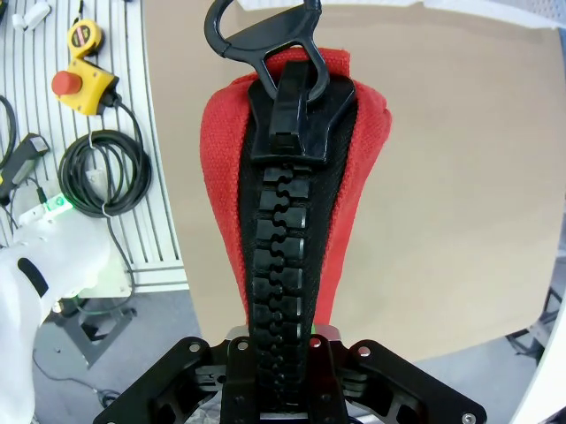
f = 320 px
In camera coordinates, the spot at pixel [317, 130] has a depth of 0.082 m.
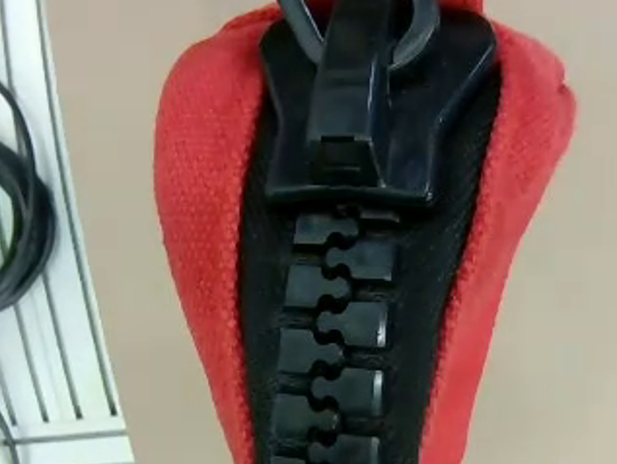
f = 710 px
In camera coordinates, the spot at pixel [296, 110] has a depth of 0.087 m.
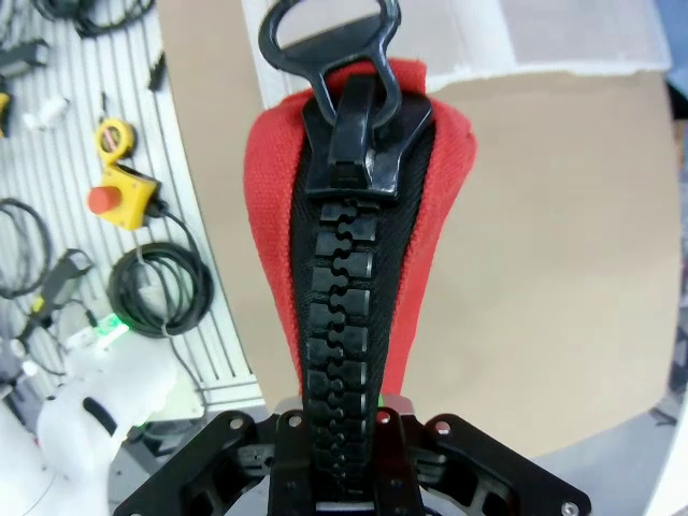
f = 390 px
In camera coordinates, the spot at pixel [411, 285] has a depth of 0.096 m.
